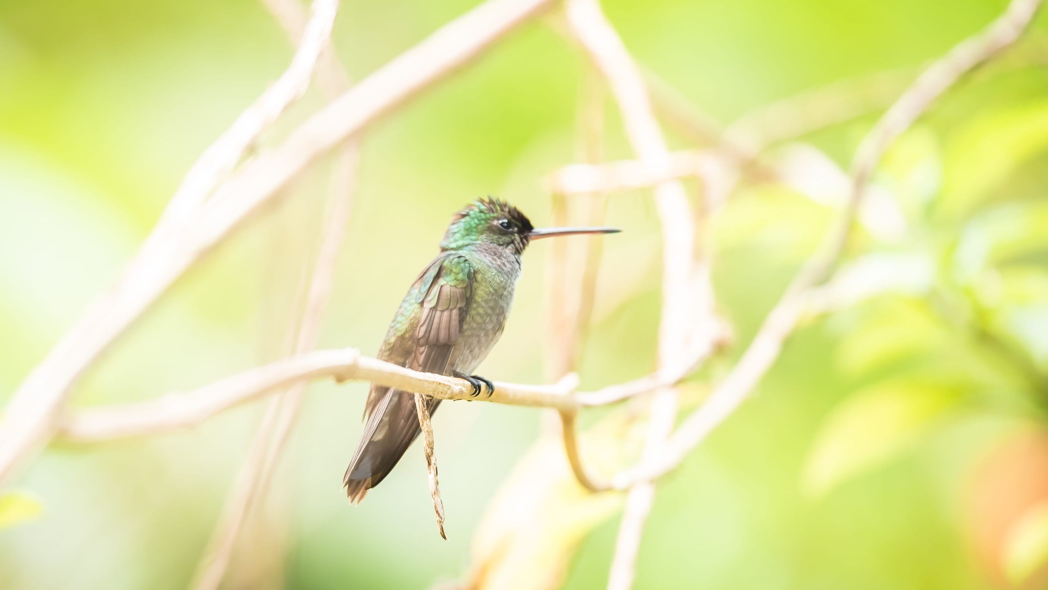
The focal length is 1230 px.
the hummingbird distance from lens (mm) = 250
